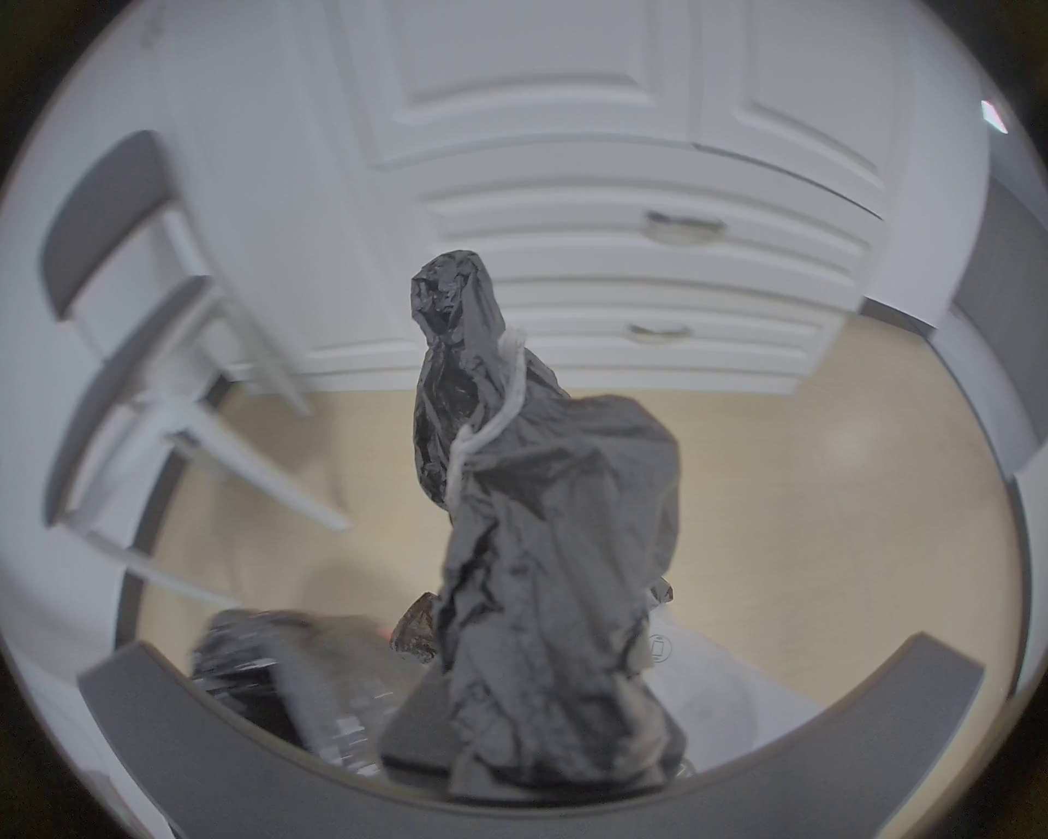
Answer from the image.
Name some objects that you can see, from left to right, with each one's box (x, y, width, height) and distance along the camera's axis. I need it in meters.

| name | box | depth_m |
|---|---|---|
| white drawer cabinet | [386, 141, 498, 168] | 0.305 |
| white drawer cabinet | [495, 279, 351, 113] | 0.468 |

